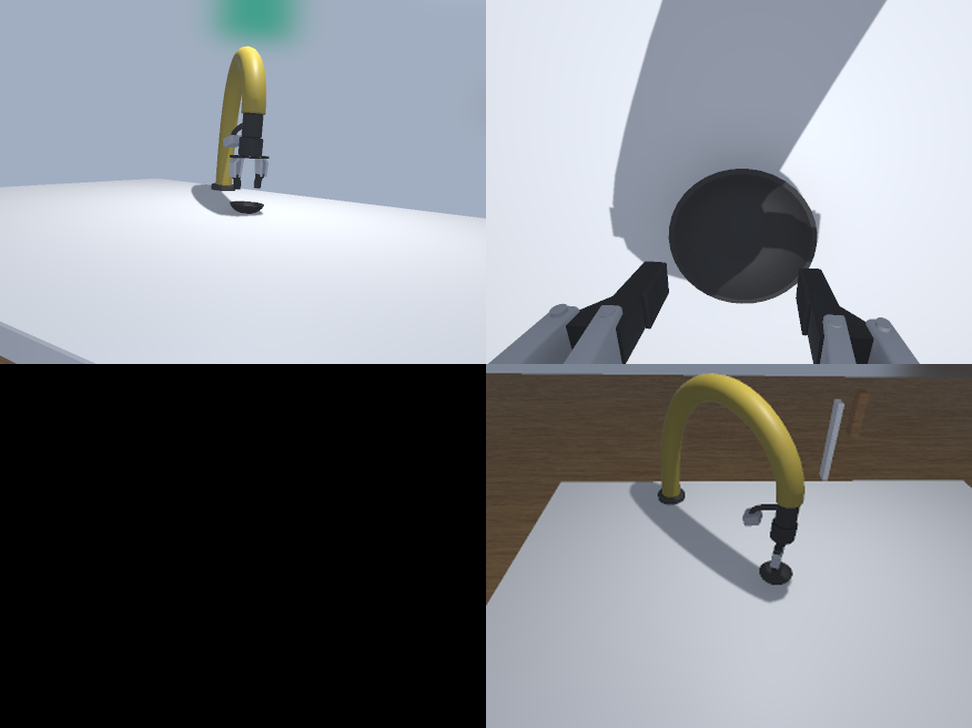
1. How far does the bowl located at (743, 235) lie from the point of view of this shot? Roughly is fine. Reply in plain English.
The range from the camera to the bowl located at (743, 235) is 17 cm.
2. At what distance from the camera does the spot at (514, 127) appear? Roughly is fine. Reply in plain English.
The distance from the camera to the spot at (514, 127) is 17 cm.
3. Guess how far the spot at (574, 15) is from the lens. Roughly is fine. Reply in plain English.
From the viewpoint of this photo, the spot at (574, 15) is 16 cm away.
